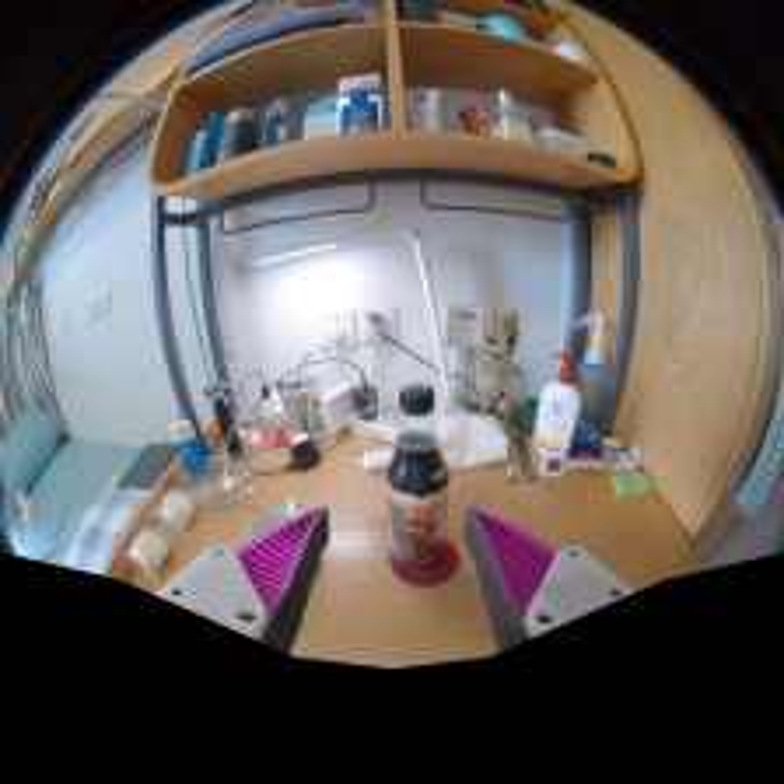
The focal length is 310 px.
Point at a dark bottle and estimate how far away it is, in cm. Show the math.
Location: (418, 474)
Opposite edges: (390, 476), (446, 476)
Apparent span = 446 - 390 = 56 px
Actual span ≈ 5.2 cm
Depth = focal length · actual span / apparent span = 310 · 5.2 / 56 = 28.8 cm
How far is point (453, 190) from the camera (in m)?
0.547
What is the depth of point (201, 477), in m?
0.484
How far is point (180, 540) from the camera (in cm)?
35.6
